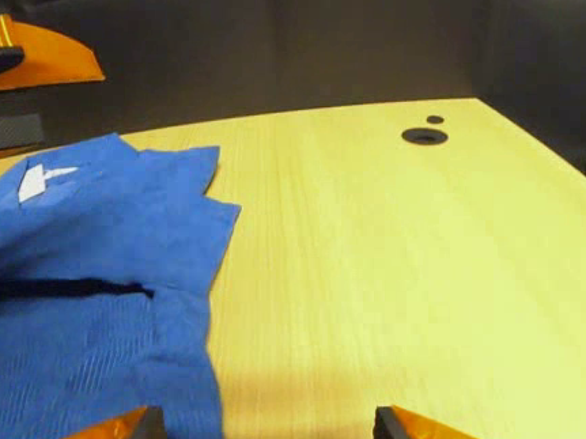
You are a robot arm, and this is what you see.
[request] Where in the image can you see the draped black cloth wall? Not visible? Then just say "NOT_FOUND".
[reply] 336,29
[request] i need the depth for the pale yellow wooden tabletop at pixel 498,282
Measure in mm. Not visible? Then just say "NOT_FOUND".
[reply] 259 mm.
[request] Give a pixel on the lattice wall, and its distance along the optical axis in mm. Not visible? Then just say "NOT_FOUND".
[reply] NOT_FOUND
